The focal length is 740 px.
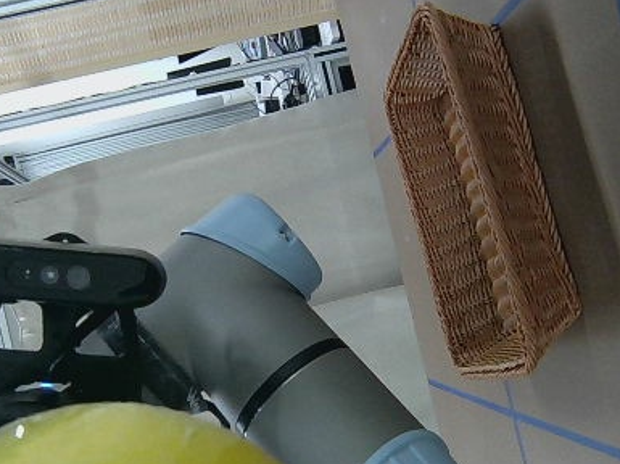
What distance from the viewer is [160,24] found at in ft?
5.723

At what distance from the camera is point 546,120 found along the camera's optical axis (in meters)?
0.637

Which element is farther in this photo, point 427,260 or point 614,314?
point 427,260

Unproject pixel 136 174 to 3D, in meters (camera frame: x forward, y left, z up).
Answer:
(1.807, 0.425, 0.140)

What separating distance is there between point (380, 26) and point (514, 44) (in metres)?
0.426

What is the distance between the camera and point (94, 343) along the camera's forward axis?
31.7 cm

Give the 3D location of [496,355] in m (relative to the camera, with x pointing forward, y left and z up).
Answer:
(0.729, -0.181, -0.120)

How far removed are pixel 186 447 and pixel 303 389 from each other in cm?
23.2

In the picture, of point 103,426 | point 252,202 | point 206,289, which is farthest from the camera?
point 252,202

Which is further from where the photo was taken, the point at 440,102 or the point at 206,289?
the point at 440,102

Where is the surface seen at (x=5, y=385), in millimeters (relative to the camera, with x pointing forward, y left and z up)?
(293, 124, -63)

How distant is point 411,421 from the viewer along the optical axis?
38.4 centimetres

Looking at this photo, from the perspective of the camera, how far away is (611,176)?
55.7cm

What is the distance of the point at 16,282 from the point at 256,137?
5.135 feet

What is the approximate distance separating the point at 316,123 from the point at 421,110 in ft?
3.221

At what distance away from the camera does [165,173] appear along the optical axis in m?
1.810

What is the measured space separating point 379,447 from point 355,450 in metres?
0.012

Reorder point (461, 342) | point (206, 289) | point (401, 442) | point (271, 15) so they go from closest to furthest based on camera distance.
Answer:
point (401, 442) < point (206, 289) < point (461, 342) < point (271, 15)

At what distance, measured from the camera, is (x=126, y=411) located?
0.487ft

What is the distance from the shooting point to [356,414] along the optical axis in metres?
0.367

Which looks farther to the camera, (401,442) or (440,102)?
(440,102)

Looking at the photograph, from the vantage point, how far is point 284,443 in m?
0.365

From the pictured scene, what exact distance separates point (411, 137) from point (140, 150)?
1.090 metres
